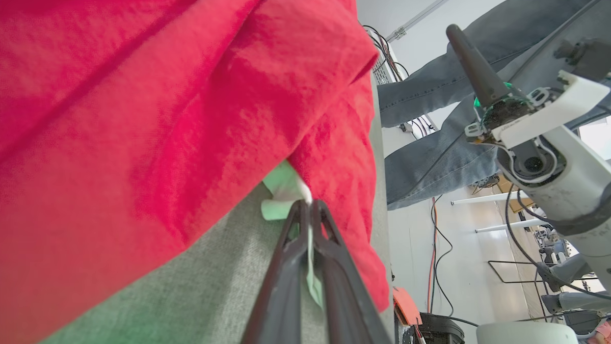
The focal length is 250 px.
What's the camera's distance to the surface at (140, 195)? Measure in mm.

82 mm.

What's the camera's distance to the red cloth at (137, 121)? Measure in mm.

81 mm.

What's the camera's distance to the surface at (452, 182)? Measure in mm.

596 mm.

What's the camera's distance to the surface at (64, 126)? Measure in mm.

69 mm.

What's the camera's distance to the surface at (416, 189)? Measure in mm.

600 mm.

